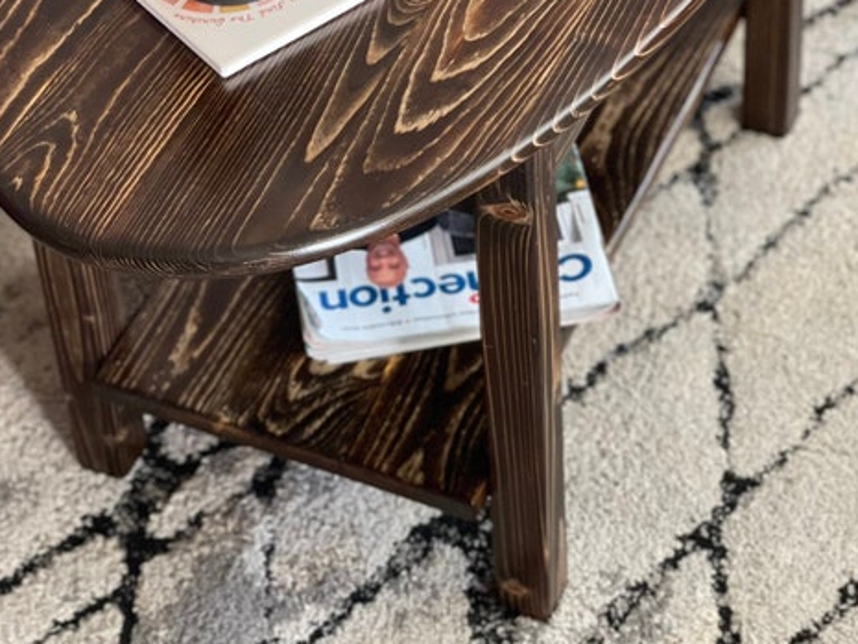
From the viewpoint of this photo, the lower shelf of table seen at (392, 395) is 1.7 metres away.
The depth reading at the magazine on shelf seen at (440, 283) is 1.7 metres.
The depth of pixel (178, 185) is 1.4 metres.
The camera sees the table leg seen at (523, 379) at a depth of 1.5 metres.
